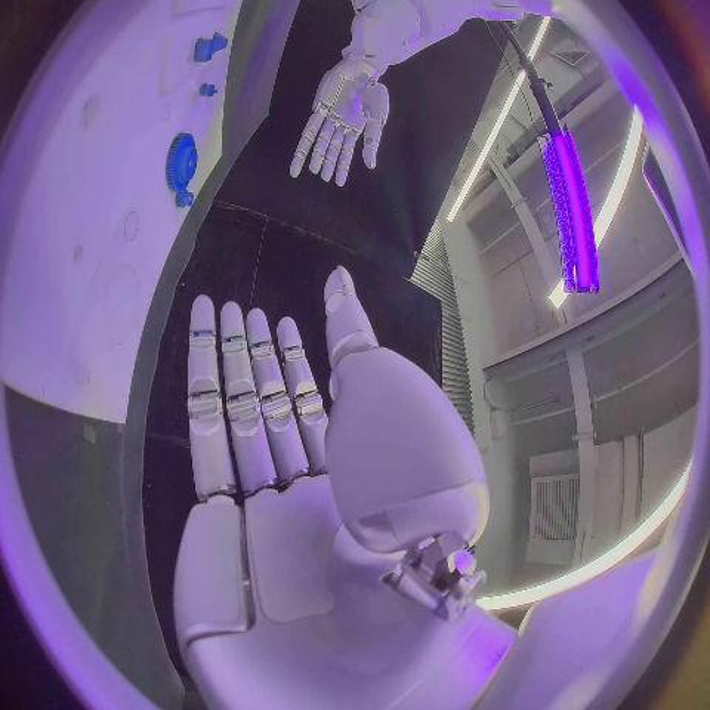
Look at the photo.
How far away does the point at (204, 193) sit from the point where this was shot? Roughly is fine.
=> Approximately 1 ft
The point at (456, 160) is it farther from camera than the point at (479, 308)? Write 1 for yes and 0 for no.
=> 0
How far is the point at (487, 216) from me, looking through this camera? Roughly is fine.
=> Approximately 7 ft
